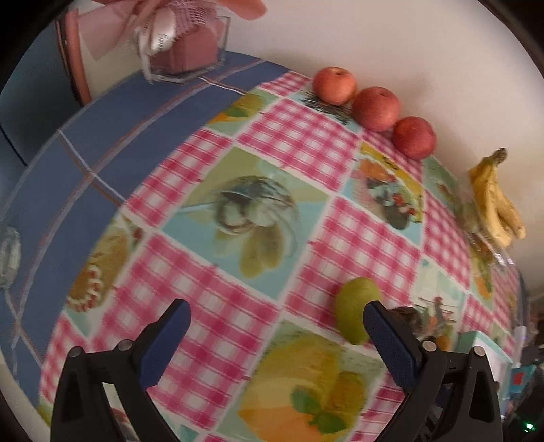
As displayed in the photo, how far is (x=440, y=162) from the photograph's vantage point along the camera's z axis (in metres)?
0.31

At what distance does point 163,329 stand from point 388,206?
0.24 m

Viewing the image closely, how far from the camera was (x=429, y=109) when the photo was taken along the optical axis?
247mm

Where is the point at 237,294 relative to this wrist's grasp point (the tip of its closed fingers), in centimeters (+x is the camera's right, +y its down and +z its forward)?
(-2.9, 0.7, 2.4)

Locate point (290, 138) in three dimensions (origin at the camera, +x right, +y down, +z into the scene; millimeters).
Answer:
(18, -117, 221)

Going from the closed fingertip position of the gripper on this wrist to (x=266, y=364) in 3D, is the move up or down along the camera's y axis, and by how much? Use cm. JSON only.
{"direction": "down", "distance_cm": 6.0}

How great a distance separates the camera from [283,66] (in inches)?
12.39

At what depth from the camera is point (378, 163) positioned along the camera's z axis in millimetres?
239

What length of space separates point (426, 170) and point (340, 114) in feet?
0.58

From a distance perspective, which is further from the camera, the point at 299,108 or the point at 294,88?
the point at 294,88

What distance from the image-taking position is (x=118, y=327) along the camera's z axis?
122mm

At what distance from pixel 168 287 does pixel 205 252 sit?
0.137 feet

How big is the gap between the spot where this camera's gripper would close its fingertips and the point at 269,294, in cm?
3.0

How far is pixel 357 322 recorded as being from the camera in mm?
134

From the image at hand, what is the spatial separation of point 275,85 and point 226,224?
10.05 inches

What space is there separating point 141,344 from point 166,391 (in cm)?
9.7

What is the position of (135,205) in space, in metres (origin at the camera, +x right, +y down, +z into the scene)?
(-0.131, -0.031, 0.161)

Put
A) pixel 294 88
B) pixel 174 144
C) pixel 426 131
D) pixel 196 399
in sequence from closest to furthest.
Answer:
pixel 196 399 < pixel 174 144 < pixel 426 131 < pixel 294 88

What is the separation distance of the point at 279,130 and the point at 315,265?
6.38 inches

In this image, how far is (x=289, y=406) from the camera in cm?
12.7

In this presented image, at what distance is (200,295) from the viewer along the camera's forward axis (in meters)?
0.15

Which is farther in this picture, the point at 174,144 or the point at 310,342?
the point at 174,144

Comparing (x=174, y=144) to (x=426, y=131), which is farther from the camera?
(x=426, y=131)

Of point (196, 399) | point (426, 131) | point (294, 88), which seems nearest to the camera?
point (196, 399)

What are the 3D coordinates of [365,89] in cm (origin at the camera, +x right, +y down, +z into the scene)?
(13.8, -22.8, 23.7)

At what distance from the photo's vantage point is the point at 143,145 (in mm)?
187

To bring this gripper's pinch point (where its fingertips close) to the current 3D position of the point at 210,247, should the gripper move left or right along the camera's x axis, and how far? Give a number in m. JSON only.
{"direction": "left", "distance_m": 0.052}
